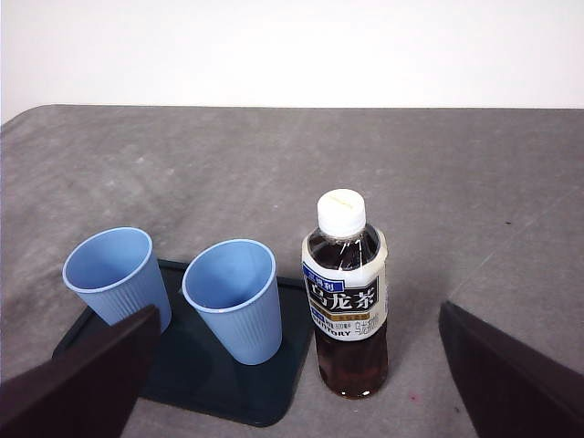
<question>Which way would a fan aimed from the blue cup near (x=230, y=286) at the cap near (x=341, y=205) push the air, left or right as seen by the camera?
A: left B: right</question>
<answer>B</answer>
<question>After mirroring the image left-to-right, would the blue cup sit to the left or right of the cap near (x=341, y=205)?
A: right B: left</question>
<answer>A</answer>
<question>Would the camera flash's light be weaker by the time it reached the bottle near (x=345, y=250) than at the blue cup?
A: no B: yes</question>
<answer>A</answer>
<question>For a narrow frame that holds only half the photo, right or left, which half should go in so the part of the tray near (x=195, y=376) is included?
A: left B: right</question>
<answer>A</answer>
